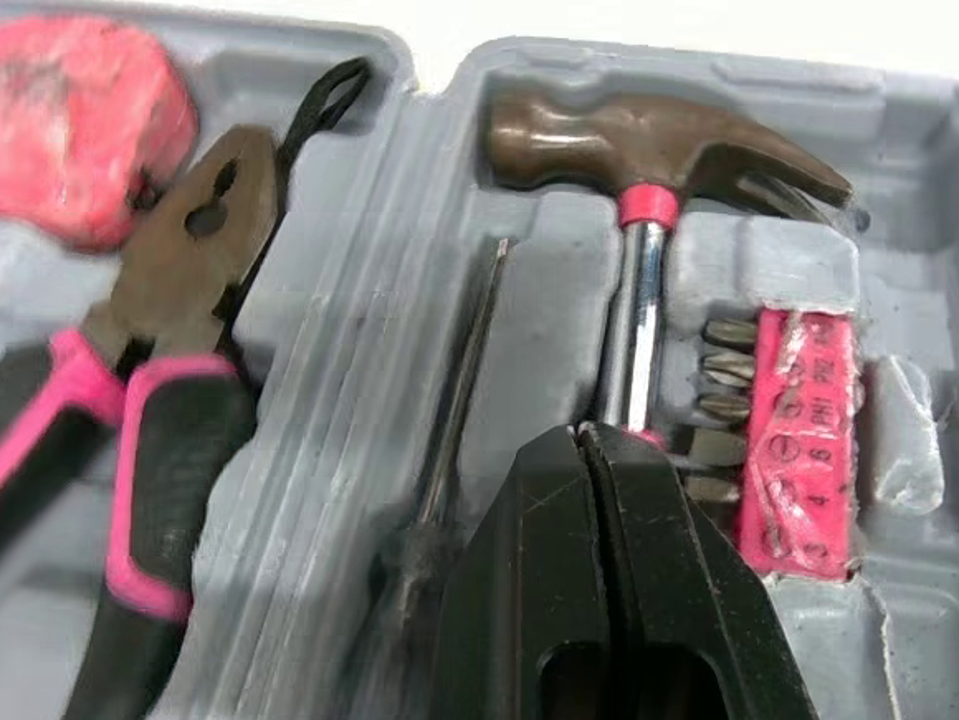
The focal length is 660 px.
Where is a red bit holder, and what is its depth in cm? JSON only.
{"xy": [797, 505], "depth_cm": 10.2}
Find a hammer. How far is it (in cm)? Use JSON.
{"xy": [653, 153], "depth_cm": 13.2}
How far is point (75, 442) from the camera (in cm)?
11.4
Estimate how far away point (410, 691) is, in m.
0.097
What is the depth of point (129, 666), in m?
0.096
